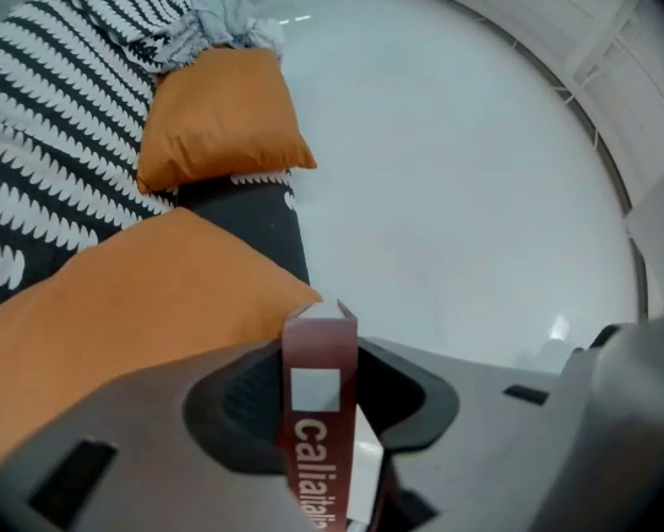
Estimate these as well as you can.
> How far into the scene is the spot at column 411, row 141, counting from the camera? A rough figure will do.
48 cm.
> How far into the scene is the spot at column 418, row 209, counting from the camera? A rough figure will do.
45 cm.
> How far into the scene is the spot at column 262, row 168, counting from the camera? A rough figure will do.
35 cm.
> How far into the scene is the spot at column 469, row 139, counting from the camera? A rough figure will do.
47 cm.
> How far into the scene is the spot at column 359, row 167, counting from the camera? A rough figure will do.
47 cm.
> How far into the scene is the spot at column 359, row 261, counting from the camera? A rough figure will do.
44 cm.
